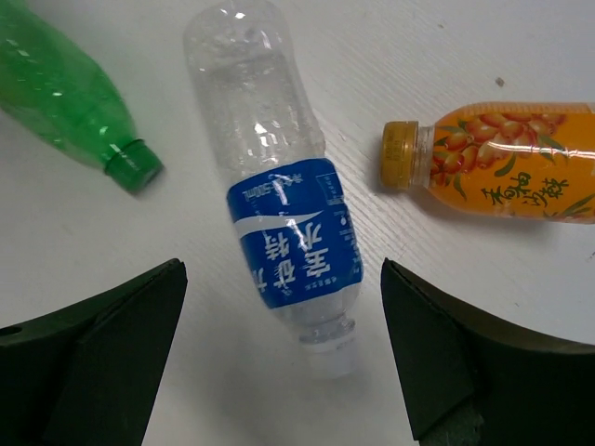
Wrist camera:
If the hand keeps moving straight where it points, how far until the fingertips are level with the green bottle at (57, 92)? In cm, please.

around 10.7 centimeters

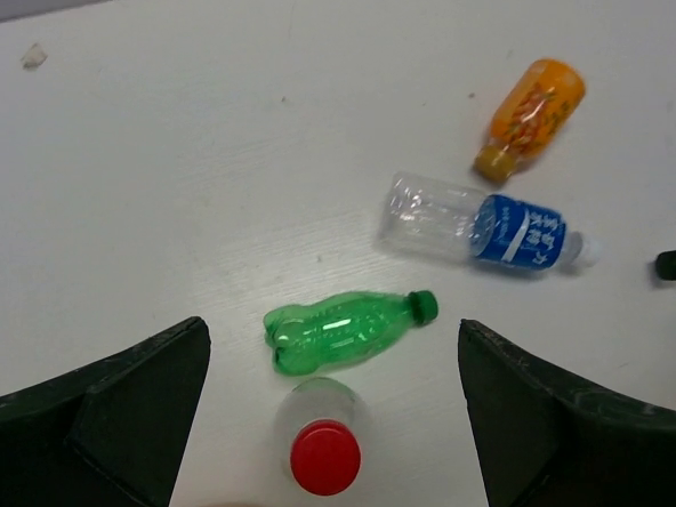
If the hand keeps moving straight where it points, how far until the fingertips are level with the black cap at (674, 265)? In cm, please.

around 20.7 centimeters

